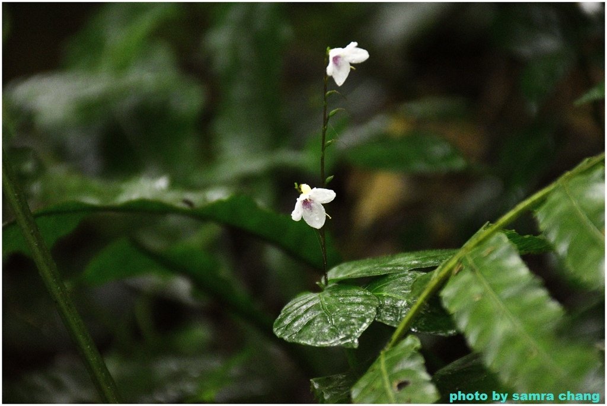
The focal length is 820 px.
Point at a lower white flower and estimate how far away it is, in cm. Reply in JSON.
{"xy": [312, 205], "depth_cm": 22.5}
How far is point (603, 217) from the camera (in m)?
0.197
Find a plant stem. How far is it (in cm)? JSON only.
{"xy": [322, 164], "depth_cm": 22.5}
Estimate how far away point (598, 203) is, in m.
0.198
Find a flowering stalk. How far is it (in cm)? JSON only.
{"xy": [325, 195], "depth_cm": 22.1}
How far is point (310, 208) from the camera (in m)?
0.225
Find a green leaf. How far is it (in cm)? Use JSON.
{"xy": [514, 323], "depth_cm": 19.0}
